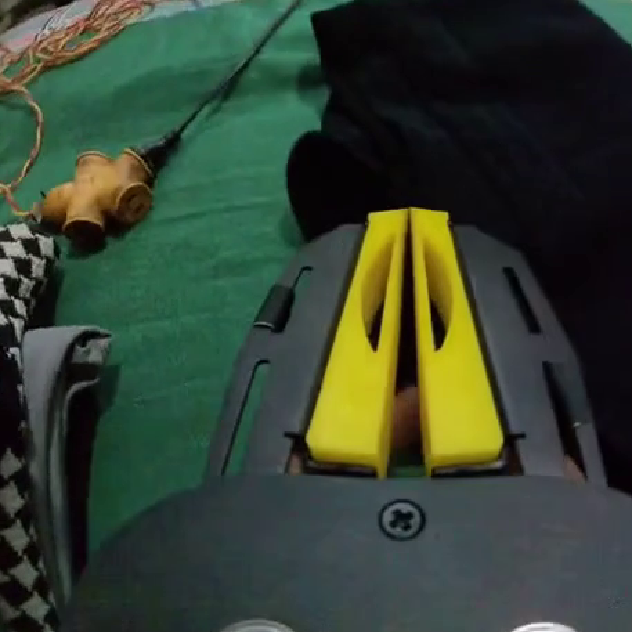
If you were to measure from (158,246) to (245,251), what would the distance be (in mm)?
90

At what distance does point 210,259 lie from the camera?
349 millimetres

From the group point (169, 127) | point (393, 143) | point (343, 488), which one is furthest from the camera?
point (169, 127)

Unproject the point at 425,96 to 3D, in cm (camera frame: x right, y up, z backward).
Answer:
(9.9, 20.9, -32.1)

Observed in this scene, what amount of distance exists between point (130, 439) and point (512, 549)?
12.74 inches

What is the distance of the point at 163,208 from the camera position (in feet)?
1.230

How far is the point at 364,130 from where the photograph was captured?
12.36 inches

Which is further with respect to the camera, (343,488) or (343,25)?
(343,25)

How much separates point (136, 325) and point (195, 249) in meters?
0.087

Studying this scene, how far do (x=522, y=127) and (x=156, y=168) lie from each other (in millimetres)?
378

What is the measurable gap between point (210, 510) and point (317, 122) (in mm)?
413

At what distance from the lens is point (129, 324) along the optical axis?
0.339 metres

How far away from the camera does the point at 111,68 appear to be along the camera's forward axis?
0.451m

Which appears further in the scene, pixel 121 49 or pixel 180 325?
pixel 121 49

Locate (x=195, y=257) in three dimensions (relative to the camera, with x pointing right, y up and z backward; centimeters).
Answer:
(-11.1, 4.9, -35.2)

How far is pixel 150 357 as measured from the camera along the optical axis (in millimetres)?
327

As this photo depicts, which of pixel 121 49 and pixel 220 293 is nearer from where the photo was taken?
pixel 220 293

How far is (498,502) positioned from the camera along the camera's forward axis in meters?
0.053

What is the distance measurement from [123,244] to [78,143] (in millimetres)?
181

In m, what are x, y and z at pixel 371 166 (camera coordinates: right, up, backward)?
(0.041, 0.117, -0.289)

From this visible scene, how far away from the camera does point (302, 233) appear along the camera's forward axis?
345 mm

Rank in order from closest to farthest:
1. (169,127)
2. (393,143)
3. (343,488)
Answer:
(343,488)
(393,143)
(169,127)

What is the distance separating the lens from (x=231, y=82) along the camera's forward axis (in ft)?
1.400
